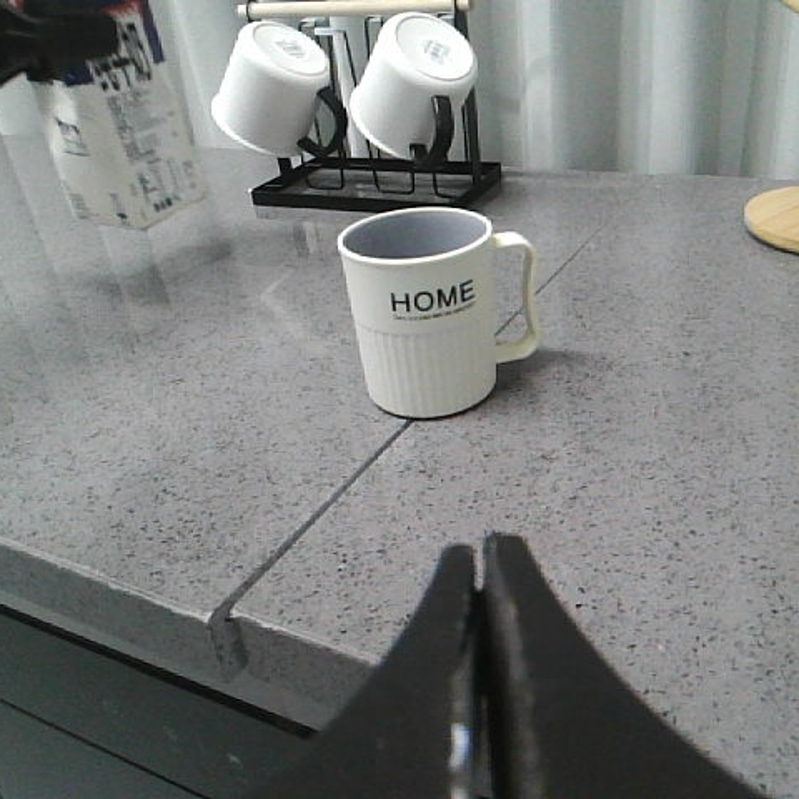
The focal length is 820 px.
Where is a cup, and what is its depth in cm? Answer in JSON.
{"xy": [418, 265], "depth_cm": 40.2}
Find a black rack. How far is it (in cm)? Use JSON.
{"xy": [340, 182], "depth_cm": 85.8}
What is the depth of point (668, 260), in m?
0.623
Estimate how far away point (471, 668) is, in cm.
8.4
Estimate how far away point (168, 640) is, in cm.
35.9
